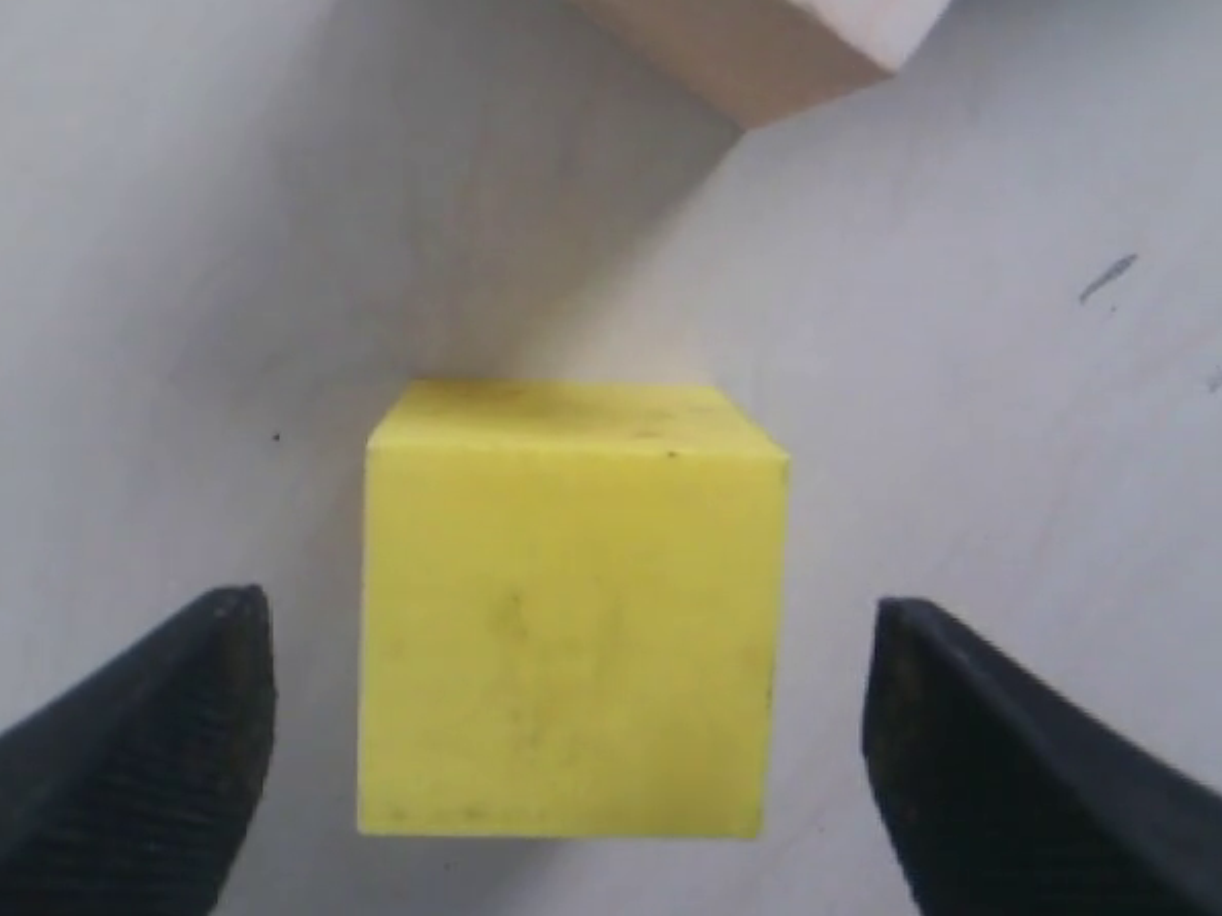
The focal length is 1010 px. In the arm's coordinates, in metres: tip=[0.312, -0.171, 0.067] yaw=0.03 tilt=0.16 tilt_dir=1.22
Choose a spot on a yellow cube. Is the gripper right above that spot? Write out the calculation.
Yellow cube: pixel (571, 541)
Spot straight below the gripper: (575, 602)
Offset right in the image: about 0.000 m
Offset up in the image: about 0.009 m
Image right, in the arm's axes = (cos(yaw), sin(yaw)) = (cos(0.03), sin(0.03)) = (1.000, 0.030)
Image up, in the arm's axes = (-sin(yaw), cos(yaw)) = (-0.030, 1.000)
Move = offset right * image right + offset up * image up = 0.000 * (1.000, 0.030) + 0.009 * (-0.030, 1.000) = (0.000, 0.009) m
Target = tip + move = (0.312, -0.171) + (0.000, 0.009) = (0.312, -0.162) m
Length of the move = sqrt(0.000^2 + 0.009^2) = 0.009 m
Lined up (within 0.02 m)? 0.009 < 0.02, so yes
